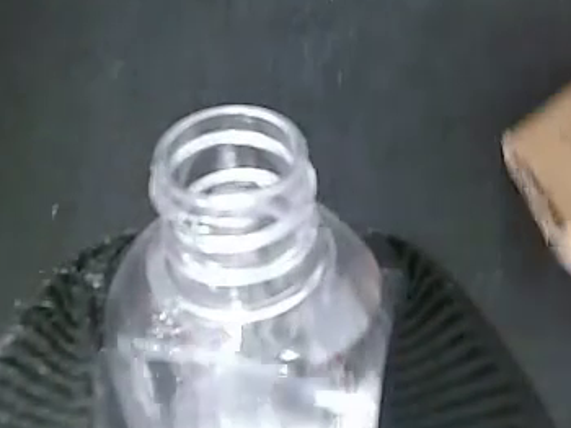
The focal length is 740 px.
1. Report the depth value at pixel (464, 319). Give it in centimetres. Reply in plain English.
Pixel (464, 319) lies at roughly 11.0 cm from the camera.
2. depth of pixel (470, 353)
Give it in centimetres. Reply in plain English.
Along the camera's viewing axis, pixel (470, 353) is 10.3 cm out.
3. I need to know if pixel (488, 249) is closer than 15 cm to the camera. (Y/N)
N.
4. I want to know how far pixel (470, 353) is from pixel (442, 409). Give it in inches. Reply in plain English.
Pixel (442, 409) lies at a distance from pixel (470, 353) of about 0.5 in.
